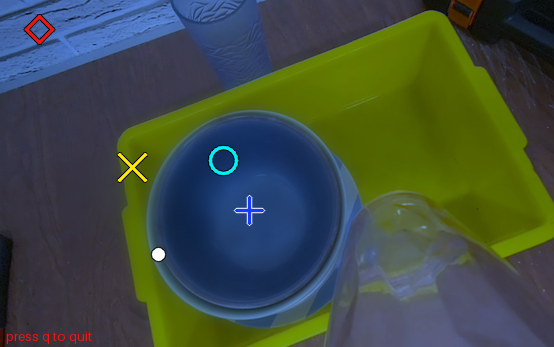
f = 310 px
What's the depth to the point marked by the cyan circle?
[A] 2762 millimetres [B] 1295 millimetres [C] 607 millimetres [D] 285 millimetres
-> [D] 285 millimetres
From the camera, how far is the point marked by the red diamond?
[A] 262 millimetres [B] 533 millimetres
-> [B] 533 millimetres
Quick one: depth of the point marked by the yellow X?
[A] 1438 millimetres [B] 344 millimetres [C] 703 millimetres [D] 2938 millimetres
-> [B] 344 millimetres
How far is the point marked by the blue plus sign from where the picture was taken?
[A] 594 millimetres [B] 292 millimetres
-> [B] 292 millimetres
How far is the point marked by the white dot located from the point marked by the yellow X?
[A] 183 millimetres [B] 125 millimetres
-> [B] 125 millimetres
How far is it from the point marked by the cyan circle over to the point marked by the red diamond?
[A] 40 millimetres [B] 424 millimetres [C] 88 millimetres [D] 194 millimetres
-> [B] 424 millimetres
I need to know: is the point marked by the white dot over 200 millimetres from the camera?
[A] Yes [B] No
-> [A] Yes
